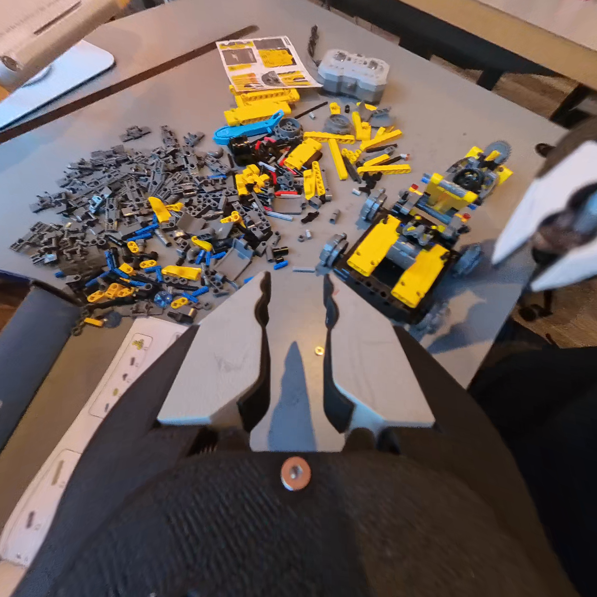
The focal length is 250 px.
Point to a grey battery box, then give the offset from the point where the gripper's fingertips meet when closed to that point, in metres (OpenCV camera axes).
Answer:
(354,72), offset (0.080, -0.310, 0.208)

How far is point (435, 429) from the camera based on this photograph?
6.2cm

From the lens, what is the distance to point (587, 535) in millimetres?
153

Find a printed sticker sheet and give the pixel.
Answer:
(263, 61)

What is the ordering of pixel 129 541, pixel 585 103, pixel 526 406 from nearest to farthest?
pixel 129 541 < pixel 526 406 < pixel 585 103

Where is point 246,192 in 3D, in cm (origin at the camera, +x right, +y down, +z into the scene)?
(-6.1, -12.6, 29.7)

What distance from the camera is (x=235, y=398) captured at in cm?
6.8

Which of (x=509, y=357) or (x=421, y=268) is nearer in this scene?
(x=421, y=268)

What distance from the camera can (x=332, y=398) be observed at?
7.3 centimetres

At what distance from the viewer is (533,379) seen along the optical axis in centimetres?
24.1

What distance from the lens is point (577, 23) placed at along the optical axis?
0.36m

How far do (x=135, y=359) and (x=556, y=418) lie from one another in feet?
1.15

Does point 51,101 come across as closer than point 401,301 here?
No

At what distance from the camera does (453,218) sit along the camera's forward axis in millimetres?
258

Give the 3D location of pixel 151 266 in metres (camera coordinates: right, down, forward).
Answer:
(-0.149, -0.032, 0.254)

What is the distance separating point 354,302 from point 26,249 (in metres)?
0.34

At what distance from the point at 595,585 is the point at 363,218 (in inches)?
12.11

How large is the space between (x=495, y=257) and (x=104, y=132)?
0.46m

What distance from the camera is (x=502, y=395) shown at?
0.25 meters

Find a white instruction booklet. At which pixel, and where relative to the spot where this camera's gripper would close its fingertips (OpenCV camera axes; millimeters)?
(106, 381), offset (-163, 85, 61)
